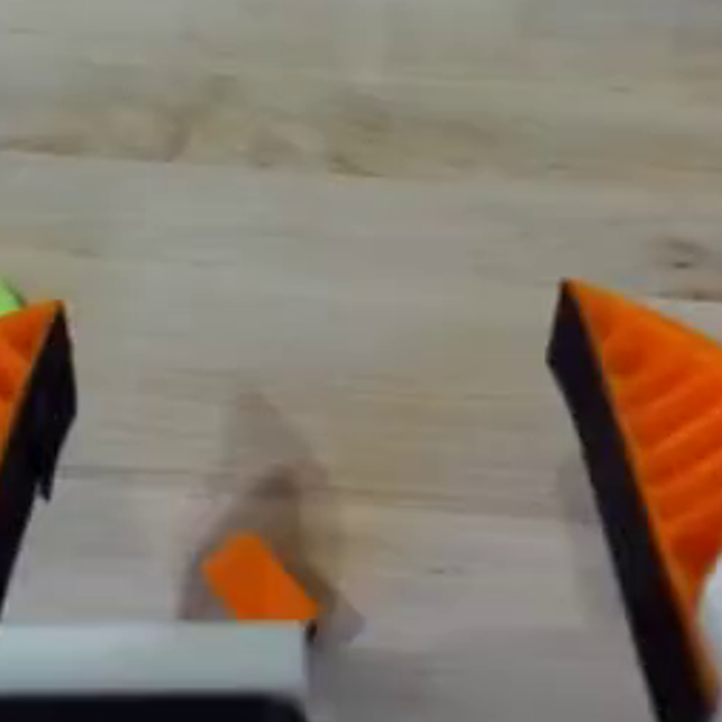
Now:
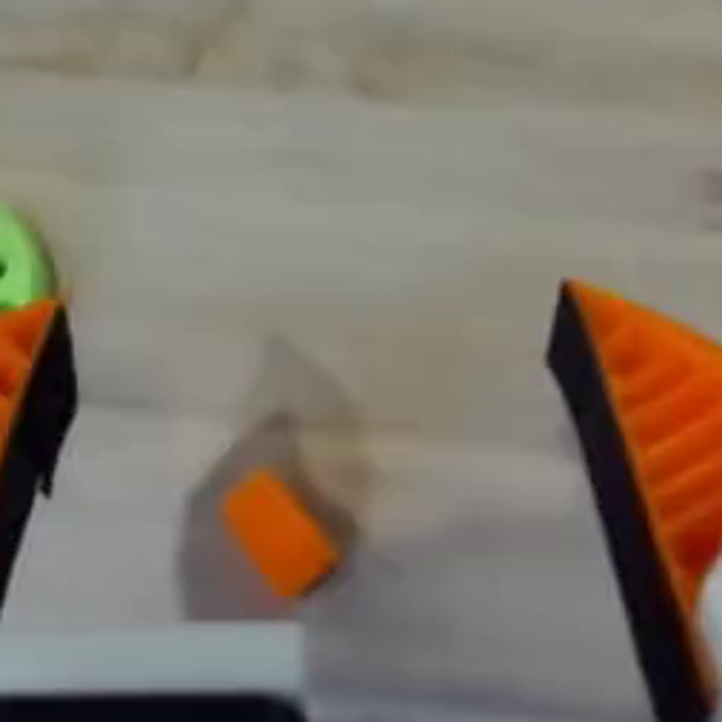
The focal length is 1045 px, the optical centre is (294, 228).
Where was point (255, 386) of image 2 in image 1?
[238, 452]
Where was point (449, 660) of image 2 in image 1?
[431, 721]
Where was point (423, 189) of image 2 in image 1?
[398, 260]
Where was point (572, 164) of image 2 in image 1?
[539, 235]
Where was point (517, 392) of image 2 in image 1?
[492, 454]
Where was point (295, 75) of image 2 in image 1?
[275, 153]
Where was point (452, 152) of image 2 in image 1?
[425, 225]
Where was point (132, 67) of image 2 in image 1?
[120, 146]
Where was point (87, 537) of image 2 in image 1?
[74, 604]
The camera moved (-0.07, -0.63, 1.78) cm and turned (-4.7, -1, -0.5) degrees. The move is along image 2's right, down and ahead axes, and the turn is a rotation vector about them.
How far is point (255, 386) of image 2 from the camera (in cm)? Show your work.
In image 1: (238, 452)
Lens distortion: small
With the camera's turn undone = (238, 452) rotated by (4.7, 1, 0.5) degrees = (255, 363)
Shift in y = 363 − 386 = -23 px
Pixels from centre = 363 − 228 = 135 px
Depth = (focal length × move down − pixels from centre × move ahead) ÷ shift = (1045 × (-0.63) − 135 × 1.78) ÷ (-23) = (-658.35 − 240.3) ÷ (-23) = -898.65 ÷ (-23) = 39.1 cm
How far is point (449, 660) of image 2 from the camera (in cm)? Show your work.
In image 1: (431, 721)
Lens distortion: small
With the camera's turn undone = (431, 721) rotated by (4.7, 1, 0.5) degrees = (441, 622)
Shift in y = 622 − 660 = -38 px
Pixels from centre = 622 − 228 = 394 px
Depth = (focal length × move down − pixels from centre × move ahead) ÷ shift = (1045 × (-0.63) − 394 × 1.78) ÷ (-38) = (-658.35 − 701.32) ÷ (-38) = -1359.67 ÷ (-38) = 35.8 cm
